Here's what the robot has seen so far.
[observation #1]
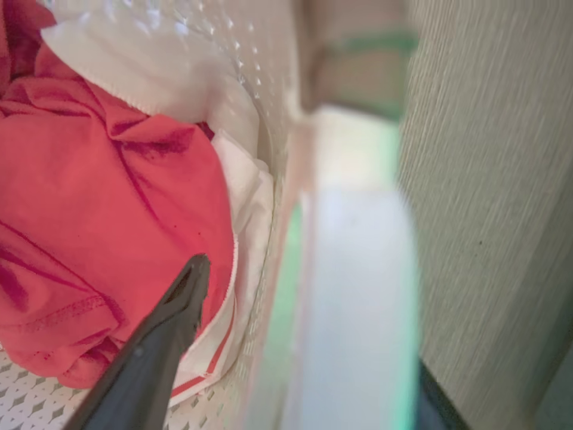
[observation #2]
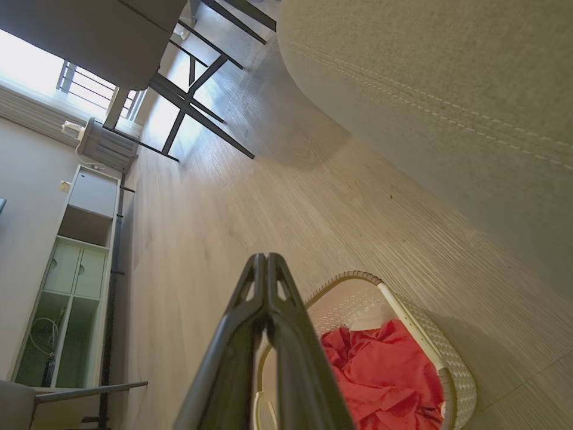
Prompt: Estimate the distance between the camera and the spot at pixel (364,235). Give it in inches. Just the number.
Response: 24.3

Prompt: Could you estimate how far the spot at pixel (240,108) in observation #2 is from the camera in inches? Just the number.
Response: 53.2

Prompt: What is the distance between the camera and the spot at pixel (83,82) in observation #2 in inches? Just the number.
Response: 126.0

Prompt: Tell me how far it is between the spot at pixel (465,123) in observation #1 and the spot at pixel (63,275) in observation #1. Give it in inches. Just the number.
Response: 9.6

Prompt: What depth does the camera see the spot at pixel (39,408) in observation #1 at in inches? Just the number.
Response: 6.2

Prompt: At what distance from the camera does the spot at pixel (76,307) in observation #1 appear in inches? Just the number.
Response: 5.8

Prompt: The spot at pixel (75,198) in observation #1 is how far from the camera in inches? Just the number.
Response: 5.7

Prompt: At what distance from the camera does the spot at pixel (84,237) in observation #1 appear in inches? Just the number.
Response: 5.9

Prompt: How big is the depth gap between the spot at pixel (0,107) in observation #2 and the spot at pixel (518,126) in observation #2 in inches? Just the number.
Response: 106.4

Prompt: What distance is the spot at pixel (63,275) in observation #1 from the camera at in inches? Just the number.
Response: 5.8

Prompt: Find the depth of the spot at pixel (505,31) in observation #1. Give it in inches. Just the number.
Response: 6.6

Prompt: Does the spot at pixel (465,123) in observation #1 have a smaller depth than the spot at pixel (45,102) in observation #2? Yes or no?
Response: yes

